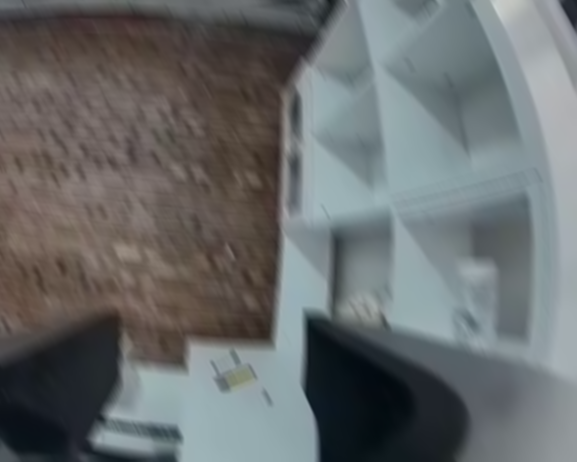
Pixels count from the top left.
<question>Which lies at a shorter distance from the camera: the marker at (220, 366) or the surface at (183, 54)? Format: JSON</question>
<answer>{"answer": "marker at (220, 366)"}</answer>
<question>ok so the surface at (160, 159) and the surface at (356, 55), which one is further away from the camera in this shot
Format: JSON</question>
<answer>{"answer": "surface at (160, 159)"}</answer>
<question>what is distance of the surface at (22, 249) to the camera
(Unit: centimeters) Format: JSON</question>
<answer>{"answer_cm": 89.1}</answer>
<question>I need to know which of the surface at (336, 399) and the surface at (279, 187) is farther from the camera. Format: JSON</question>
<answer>{"answer": "surface at (279, 187)"}</answer>
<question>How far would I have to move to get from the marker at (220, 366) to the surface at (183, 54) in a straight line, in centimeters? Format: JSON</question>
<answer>{"answer_cm": 152.6}</answer>
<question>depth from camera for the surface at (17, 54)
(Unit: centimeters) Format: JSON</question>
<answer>{"answer_cm": 82.8}</answer>
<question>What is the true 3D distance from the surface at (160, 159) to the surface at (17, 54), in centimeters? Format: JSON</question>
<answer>{"answer_cm": 122.3}</answer>
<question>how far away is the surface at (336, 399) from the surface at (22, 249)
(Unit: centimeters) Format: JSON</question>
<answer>{"answer_cm": 150.4}</answer>
